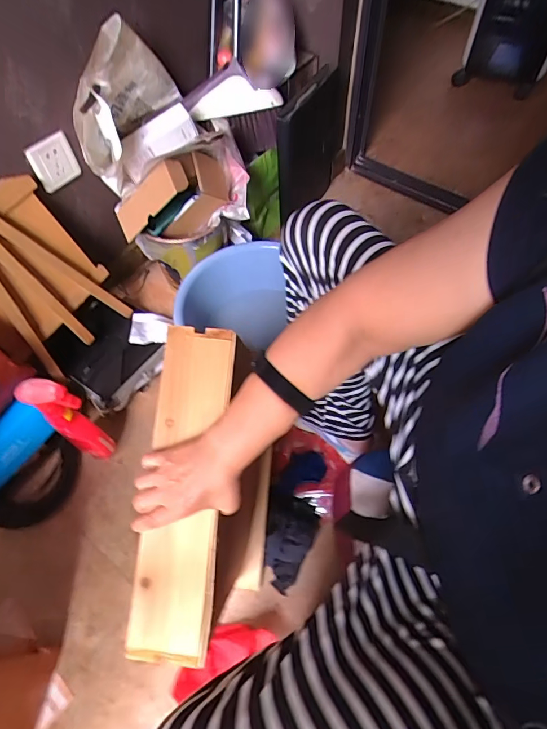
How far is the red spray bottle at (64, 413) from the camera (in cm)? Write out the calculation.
Opposite edges: (25, 380), (114, 450)
Actual span: about 20.7 cm
Span in pixels = sqrt((114 - 25)^2 + (450 - 380)^2) = 113 px
Focal length: about 420 px
Depth = focal length * actual span / span in pixels = 420 * 20.7 / 113 = 76.9 cm
